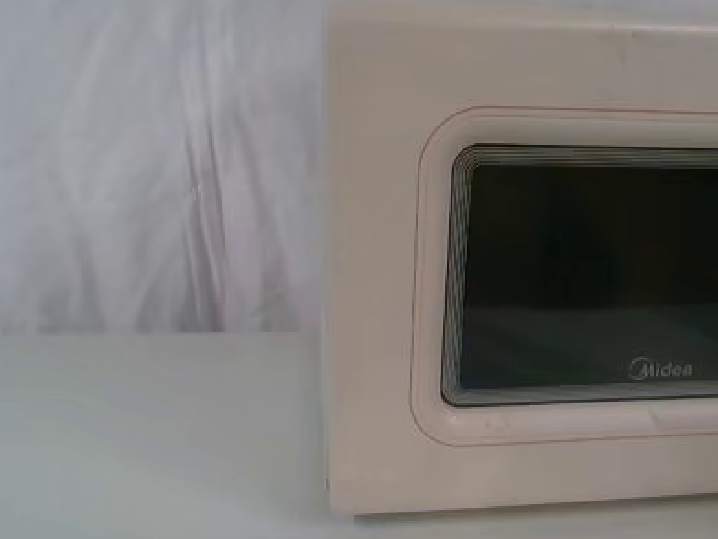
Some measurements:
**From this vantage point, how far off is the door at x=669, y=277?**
It's about 340 mm away.

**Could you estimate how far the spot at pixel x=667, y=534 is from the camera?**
I'd estimate 361 mm.

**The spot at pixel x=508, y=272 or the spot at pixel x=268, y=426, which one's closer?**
Going with the spot at pixel x=508, y=272.

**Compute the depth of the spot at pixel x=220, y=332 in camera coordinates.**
719 mm, roughly.

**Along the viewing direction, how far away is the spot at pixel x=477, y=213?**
319 mm.

